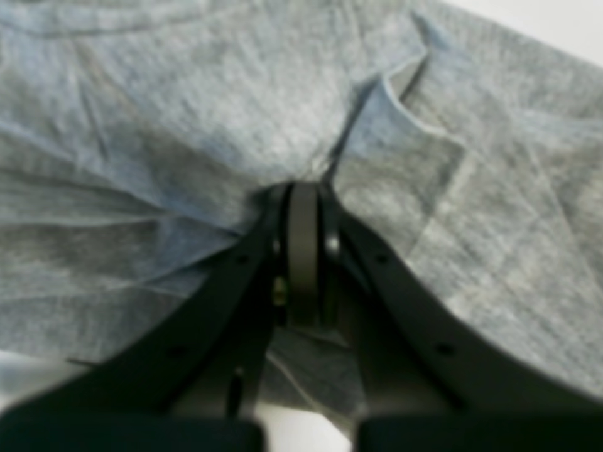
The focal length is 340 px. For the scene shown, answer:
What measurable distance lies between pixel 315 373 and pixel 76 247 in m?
0.085

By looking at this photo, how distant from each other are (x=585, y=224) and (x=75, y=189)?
0.172m

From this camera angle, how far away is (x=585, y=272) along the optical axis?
11.7 cm

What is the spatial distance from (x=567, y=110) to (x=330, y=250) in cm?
10.1

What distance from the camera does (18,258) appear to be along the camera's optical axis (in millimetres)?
106

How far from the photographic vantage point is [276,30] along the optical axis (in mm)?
103

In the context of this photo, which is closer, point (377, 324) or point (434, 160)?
point (377, 324)

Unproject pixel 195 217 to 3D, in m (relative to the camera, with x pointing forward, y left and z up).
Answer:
(0.108, 0.033, 0.003)

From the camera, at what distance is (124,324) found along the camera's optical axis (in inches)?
4.44

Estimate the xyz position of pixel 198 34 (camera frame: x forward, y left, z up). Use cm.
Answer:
(10.0, 3.0, 5.6)

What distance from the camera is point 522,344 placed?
0.374 feet

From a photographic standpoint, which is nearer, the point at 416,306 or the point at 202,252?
the point at 416,306

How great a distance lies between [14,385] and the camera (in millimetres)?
131

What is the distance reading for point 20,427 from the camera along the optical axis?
1.55 inches

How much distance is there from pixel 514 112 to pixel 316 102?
0.224 ft

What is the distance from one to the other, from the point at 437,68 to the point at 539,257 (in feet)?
0.234

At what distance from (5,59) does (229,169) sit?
69mm

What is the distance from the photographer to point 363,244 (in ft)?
0.284

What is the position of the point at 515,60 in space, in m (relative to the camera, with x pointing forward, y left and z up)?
(0.117, -0.074, 0.057)

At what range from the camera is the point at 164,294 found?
112 millimetres
